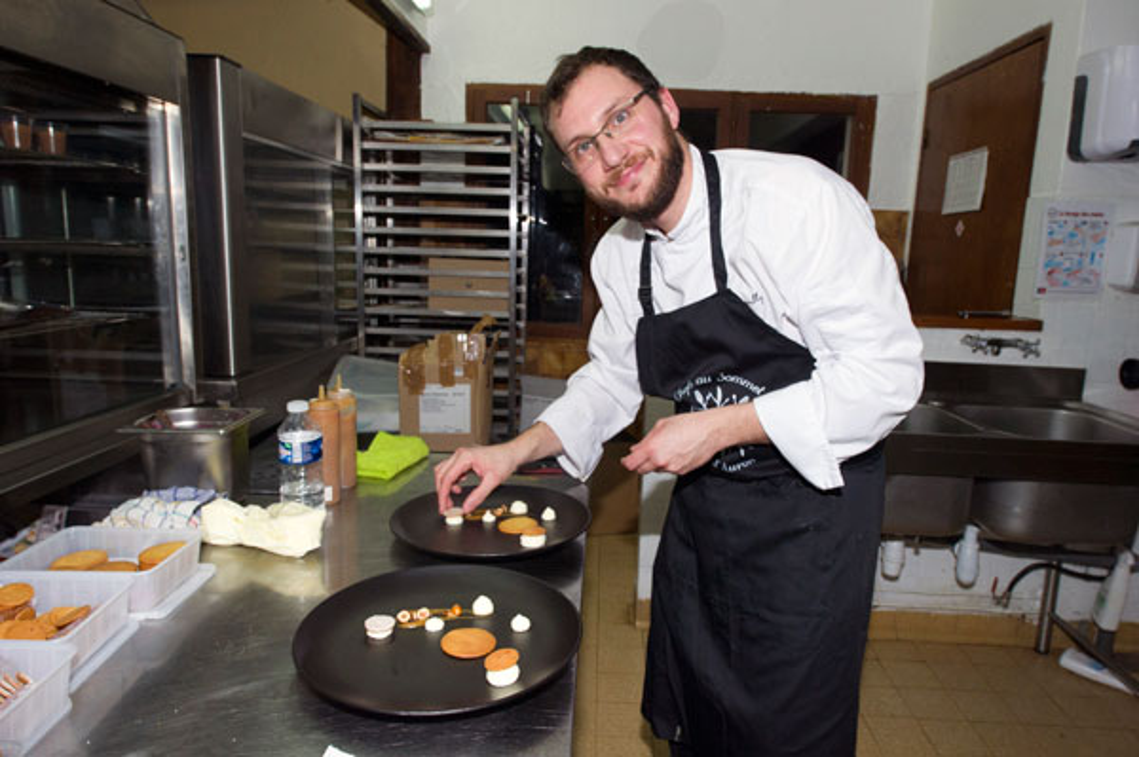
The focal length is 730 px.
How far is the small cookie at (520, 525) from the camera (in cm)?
142.3
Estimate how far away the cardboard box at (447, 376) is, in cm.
216.0
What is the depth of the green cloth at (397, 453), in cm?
184.8
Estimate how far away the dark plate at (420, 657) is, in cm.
100.5
